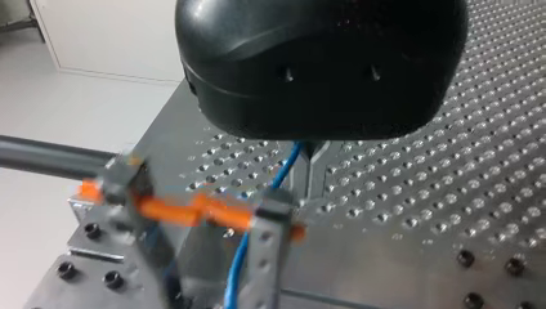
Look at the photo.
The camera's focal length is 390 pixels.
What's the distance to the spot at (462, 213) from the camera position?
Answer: The spot at (462, 213) is at a depth of 28.6 centimetres.
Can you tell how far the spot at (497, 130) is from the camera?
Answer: Along the camera's viewing axis, the spot at (497, 130) is 35.9 centimetres out.
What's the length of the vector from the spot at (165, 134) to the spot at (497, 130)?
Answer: The 3D distance between the spot at (165, 134) and the spot at (497, 130) comes to 29.8 centimetres.
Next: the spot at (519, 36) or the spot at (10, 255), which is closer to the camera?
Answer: Between the spot at (519, 36) and the spot at (10, 255), the one that comes first in depth is the spot at (519, 36).
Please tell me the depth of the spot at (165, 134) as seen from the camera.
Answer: Looking through the camera, the spot at (165, 134) is about 33.7 centimetres away.
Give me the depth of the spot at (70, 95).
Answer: From where the picture was taken, the spot at (70, 95) is about 155.7 centimetres away.
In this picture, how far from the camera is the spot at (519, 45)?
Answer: The estimated depth of the spot at (519, 45) from the camera is 48.6 centimetres.
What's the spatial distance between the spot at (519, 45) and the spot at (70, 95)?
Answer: As the crow flies, the spot at (519, 45) to the spot at (70, 95) is 155.2 centimetres.
